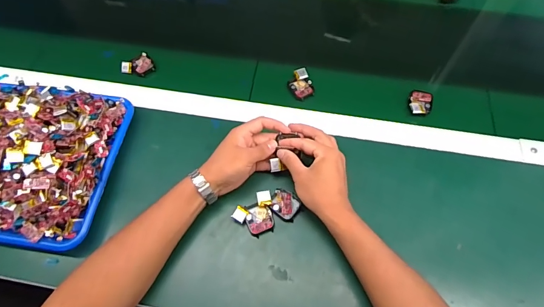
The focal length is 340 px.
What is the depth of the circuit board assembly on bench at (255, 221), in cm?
49.2
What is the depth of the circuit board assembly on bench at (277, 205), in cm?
50.2
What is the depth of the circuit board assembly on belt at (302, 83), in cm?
60.0
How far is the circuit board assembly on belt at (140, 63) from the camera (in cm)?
62.4
